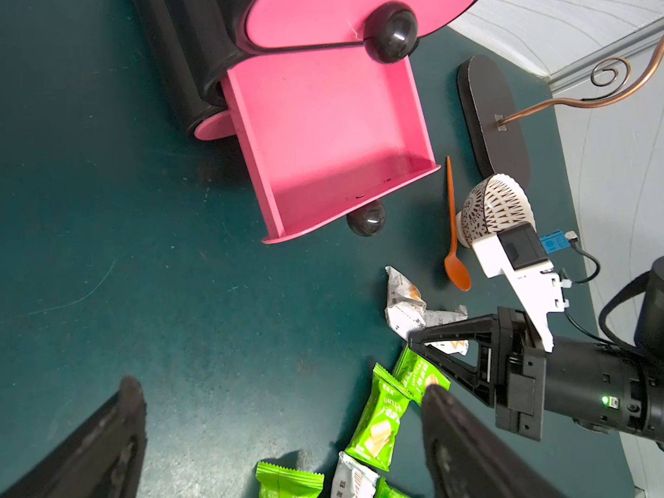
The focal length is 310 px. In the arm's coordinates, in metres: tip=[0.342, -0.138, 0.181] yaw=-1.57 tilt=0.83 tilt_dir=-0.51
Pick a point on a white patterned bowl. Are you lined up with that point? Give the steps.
White patterned bowl: at (496, 209)
Where the gripper would land if lowered straight down: (184, 345)
Gap right in the picture ≈ 0.377 m
Gap up in the picture ≈ 0.141 m
Picture right, in the arm's axes = (cos(yaw), sin(yaw)) = (cos(-1.57), sin(-1.57)) = (0.001, -1.000)
Picture up, in the arm's axes = (-sin(yaw), cos(yaw)) = (1.000, 0.001)
Move = gap right × picture right + gap up × picture up = 0.377 × (0.001, -1.000) + 0.141 × (1.000, 0.001) = (0.141, -0.377) m
Target = tip + move = (0.342, -0.138) + (0.141, -0.377) = (0.483, -0.515) m
Distance to move = √(0.141² + (-0.377)²) = 0.403 m
Lined up (within 0.02 m)? 0.403 ≥ 0.02, so no
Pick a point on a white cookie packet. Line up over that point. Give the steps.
White cookie packet: at (353, 488)
Where the gripper would land if lowered straight down: (184, 345)
Gap right in the picture ≈ 0.142 m
Gap up in the picture ≈ -0.113 m
Picture right, in the arm's axes = (cos(yaw), sin(yaw)) = (cos(-1.57), sin(-1.57)) = (0.001, -1.000)
Picture up, in the arm's axes = (-sin(yaw), cos(yaw)) = (1.000, 0.001)
Move = gap right × picture right + gap up × picture up = 0.142 × (0.001, -1.000) + (-0.113) × (1.000, 0.001) = (-0.113, -0.142) m
Target = tip + move = (0.342, -0.138) + (-0.113, -0.142) = (0.229, -0.280) m
Distance to move = √((-0.113)² + (-0.142)²) = 0.181 m
Lined up before moving (within 0.02 m)? 0.181 ≥ 0.02, so no
